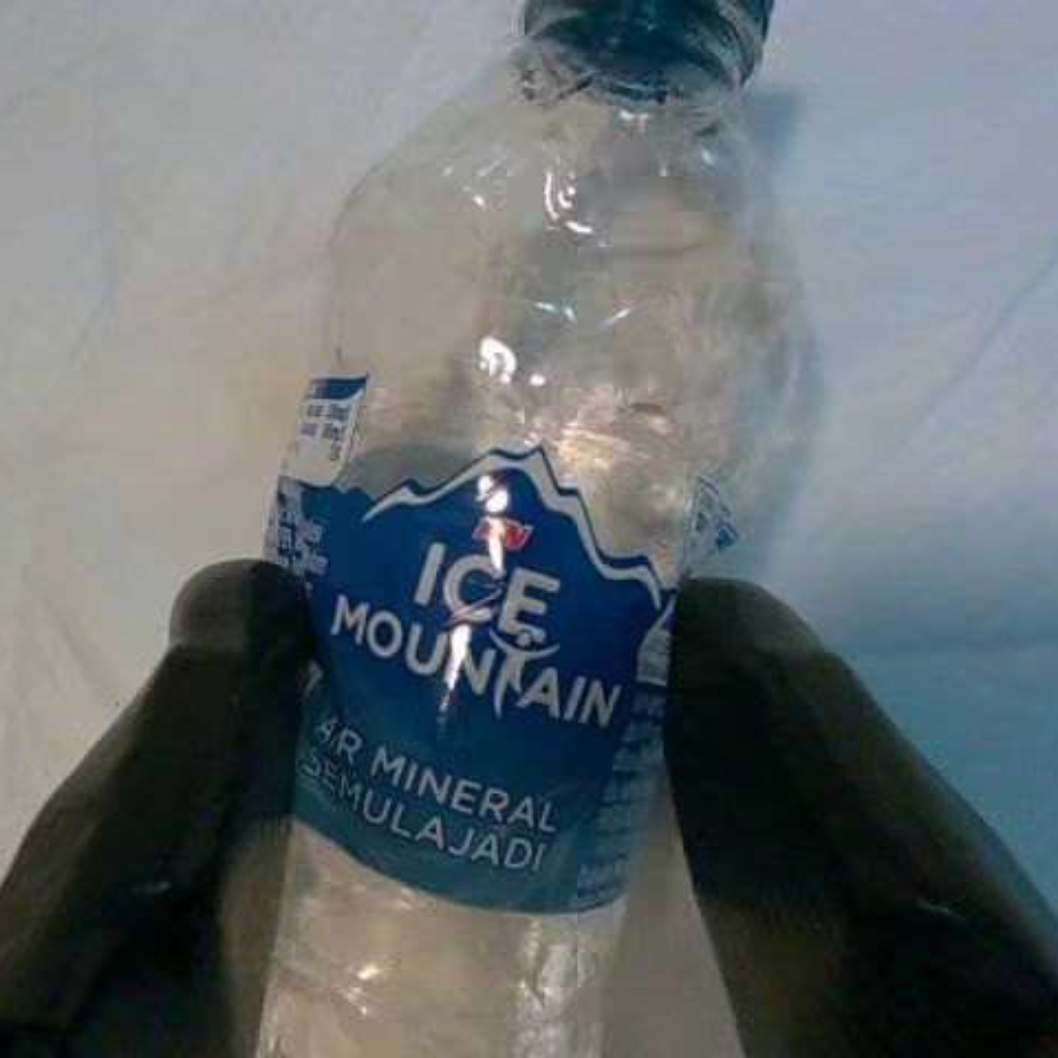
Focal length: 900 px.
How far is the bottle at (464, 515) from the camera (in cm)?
9.8
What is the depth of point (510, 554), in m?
0.087
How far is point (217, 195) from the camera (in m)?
0.188
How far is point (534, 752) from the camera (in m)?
0.088
